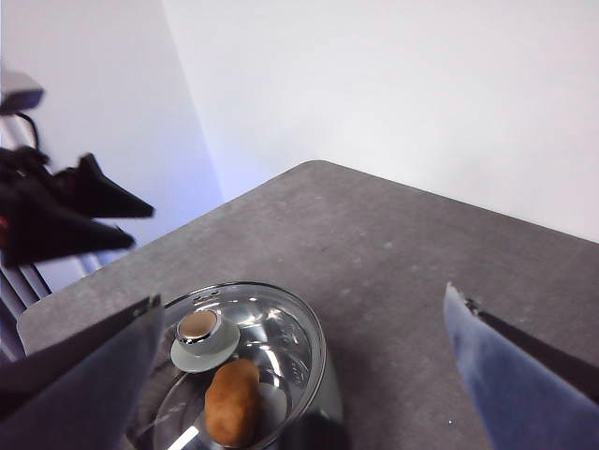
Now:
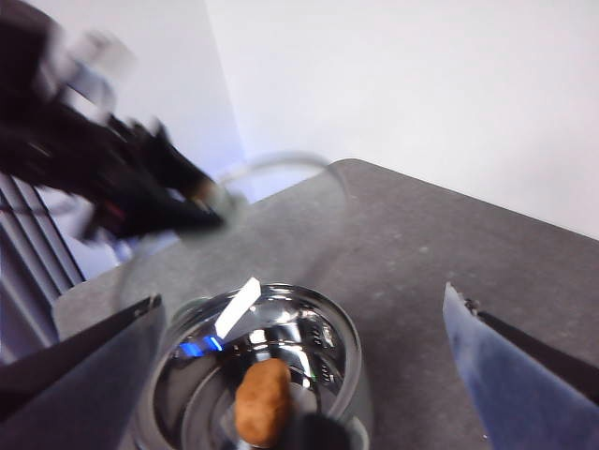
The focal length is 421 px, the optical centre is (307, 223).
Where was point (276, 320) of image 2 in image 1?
[243, 322]
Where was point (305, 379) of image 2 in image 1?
[276, 378]
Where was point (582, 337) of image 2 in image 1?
[538, 321]
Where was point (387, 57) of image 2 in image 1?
[345, 59]
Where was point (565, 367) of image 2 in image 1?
on the gripper
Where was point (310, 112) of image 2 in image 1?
[274, 115]
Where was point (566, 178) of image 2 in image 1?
[518, 171]
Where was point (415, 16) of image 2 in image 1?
[370, 19]
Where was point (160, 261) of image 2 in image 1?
[126, 269]
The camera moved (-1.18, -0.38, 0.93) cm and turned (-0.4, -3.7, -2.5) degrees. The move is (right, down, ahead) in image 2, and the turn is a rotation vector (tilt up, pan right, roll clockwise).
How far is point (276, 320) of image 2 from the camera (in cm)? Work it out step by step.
Same point in image 1: (243, 322)
Lens distortion: small
Without the rotation = (243, 322) rotated by (0.4, 3.7, 2.5) degrees = (267, 316)
Parallax in x = 267 − 276 = -9 px, too small to triangulate
Estimated depth ≈ 52.7 cm
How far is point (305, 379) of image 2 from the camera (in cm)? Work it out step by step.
Same point in image 1: (276, 378)
Lens distortion: small
Without the rotation = (276, 378) rotated by (0.4, 3.7, 2.5) degrees = (297, 373)
Parallax in x = 297 − 305 = -8 px, too small to triangulate
Estimated depth ≈ 53.6 cm
